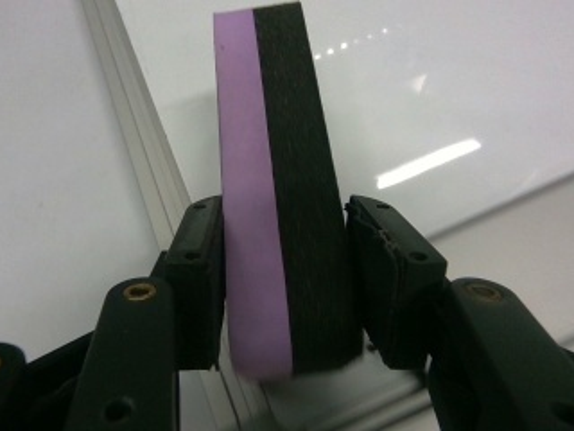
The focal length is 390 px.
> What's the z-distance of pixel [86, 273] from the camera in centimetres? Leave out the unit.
15.0
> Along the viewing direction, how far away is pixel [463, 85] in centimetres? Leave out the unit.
17.0
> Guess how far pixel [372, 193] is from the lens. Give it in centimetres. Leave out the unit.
15.2
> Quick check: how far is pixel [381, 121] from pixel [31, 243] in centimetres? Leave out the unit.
15.7
